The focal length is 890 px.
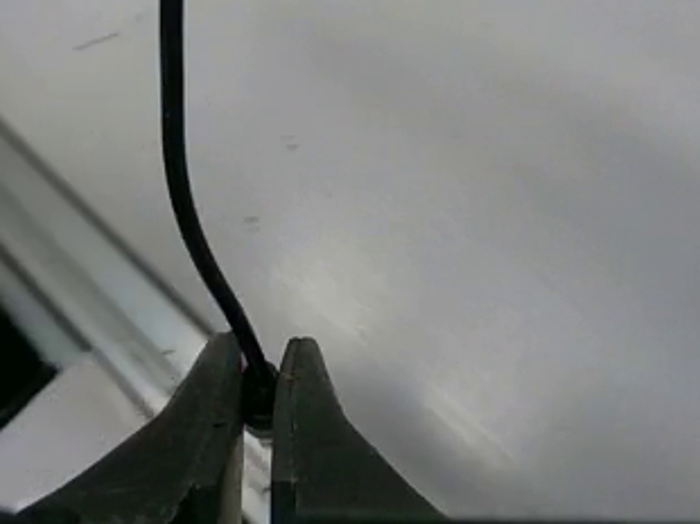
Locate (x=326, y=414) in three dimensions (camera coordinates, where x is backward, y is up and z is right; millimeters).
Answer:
(-108, -18, -3)

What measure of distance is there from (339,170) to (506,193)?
72 mm

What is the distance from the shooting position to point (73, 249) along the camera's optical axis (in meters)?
0.401

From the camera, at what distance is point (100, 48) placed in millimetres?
440

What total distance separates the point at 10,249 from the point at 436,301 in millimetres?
204

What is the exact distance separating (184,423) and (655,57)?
0.326 meters

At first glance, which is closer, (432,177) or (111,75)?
(432,177)

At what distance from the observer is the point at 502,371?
33.5 centimetres

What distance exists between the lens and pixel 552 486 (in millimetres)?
315

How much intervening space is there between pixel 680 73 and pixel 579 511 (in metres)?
0.183

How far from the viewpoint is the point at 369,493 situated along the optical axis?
0.083m

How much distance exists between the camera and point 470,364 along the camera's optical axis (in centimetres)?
33.8

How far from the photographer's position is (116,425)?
0.349 m

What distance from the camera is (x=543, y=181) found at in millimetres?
363

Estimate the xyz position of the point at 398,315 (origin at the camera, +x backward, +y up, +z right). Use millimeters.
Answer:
(-352, -21, 19)

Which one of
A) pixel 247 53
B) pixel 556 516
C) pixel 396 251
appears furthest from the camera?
pixel 247 53

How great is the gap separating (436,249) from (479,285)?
2.3 cm

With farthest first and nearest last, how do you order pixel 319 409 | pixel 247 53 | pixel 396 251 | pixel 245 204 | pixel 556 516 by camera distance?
1. pixel 247 53
2. pixel 245 204
3. pixel 396 251
4. pixel 556 516
5. pixel 319 409

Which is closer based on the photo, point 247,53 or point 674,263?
point 674,263

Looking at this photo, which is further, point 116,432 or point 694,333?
point 116,432

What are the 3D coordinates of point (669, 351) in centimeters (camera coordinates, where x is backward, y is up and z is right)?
(-32.5, -3.2, 11.4)

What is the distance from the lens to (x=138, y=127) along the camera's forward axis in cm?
41.5

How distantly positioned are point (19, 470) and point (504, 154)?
23.6cm
